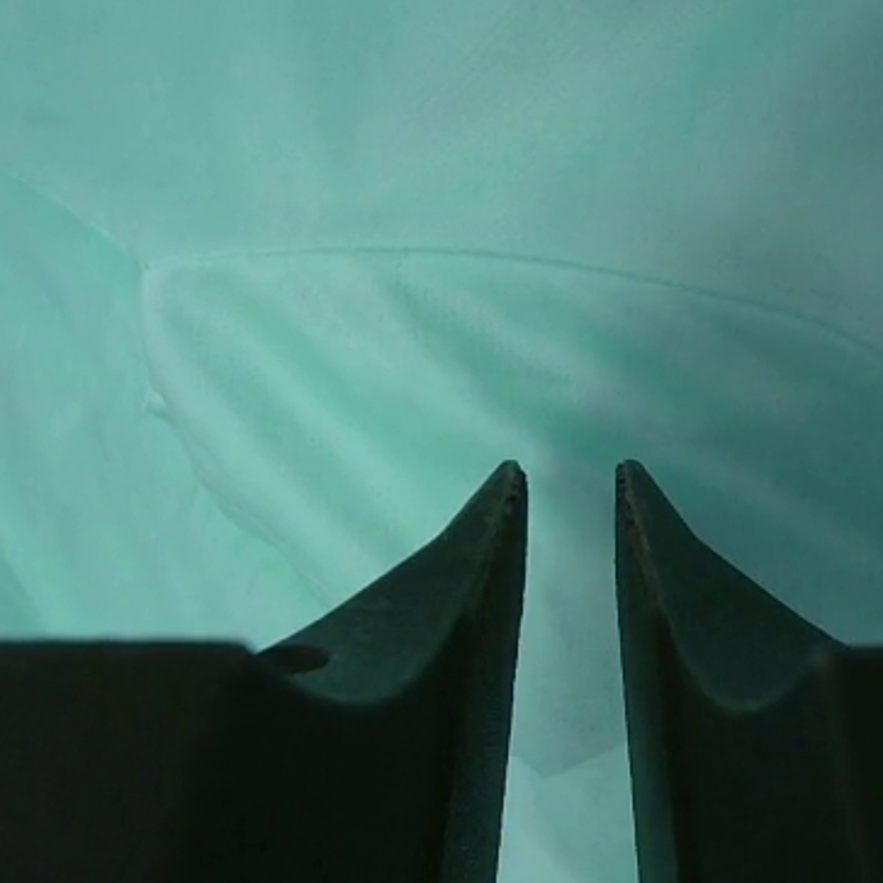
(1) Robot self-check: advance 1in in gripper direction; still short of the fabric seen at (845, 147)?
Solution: Yes
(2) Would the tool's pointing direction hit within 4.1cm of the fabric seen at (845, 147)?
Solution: No
